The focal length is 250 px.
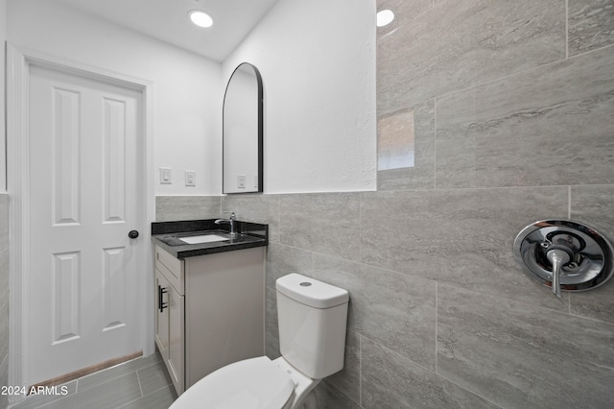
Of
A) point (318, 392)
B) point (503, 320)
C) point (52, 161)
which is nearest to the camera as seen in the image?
point (503, 320)

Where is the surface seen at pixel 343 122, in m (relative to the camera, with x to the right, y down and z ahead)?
(0.17, -0.38, 1.14)

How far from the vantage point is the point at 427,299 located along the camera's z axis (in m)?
0.84

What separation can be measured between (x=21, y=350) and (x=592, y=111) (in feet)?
8.98

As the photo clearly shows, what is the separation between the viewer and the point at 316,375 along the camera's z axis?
39.4 inches

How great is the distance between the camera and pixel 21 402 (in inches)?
55.4

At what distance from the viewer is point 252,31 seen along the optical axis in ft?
5.80

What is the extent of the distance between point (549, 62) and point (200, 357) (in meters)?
1.81

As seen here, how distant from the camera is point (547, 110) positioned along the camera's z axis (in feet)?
2.02

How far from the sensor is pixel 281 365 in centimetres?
111

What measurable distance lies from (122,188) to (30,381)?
4.20 feet

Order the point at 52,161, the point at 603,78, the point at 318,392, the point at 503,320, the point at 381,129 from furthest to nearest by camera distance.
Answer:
1. the point at 52,161
2. the point at 318,392
3. the point at 381,129
4. the point at 503,320
5. the point at 603,78

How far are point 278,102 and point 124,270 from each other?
5.39ft

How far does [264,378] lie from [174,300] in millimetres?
734

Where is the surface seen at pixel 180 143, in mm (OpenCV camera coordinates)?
(-1023, -494, 1996)

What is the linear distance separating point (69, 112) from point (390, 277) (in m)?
2.18

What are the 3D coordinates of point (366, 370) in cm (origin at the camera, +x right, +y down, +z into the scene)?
(25, 69, 102)

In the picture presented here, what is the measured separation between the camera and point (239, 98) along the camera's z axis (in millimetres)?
1871

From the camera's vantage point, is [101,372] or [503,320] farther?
[101,372]

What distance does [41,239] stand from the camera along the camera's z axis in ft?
5.07

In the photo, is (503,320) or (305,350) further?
(305,350)

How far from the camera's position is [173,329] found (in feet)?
4.64
